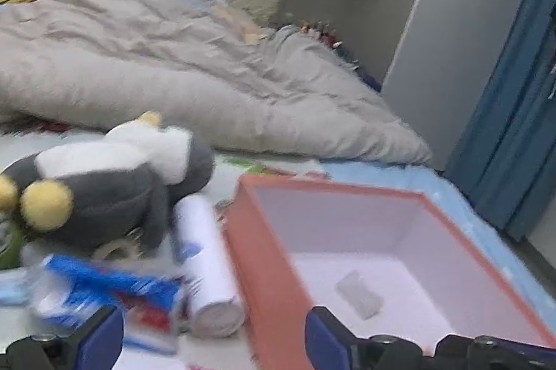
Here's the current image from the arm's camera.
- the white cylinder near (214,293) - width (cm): 5.3
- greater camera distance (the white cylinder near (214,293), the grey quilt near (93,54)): grey quilt
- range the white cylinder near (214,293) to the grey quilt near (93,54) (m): 0.561
